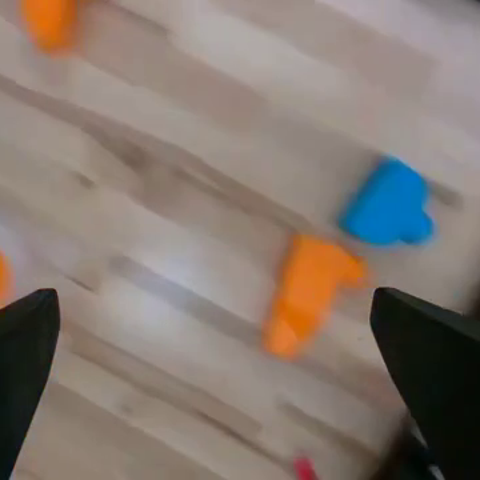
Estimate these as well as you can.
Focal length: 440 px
Is the blue block at (387, 219) thinner than 3 centimeters in width? Yes or no?
no
In this wrist photo, which way must the blue block at (387, 219) be shifted sideways to sit at the horizontal centre?
left
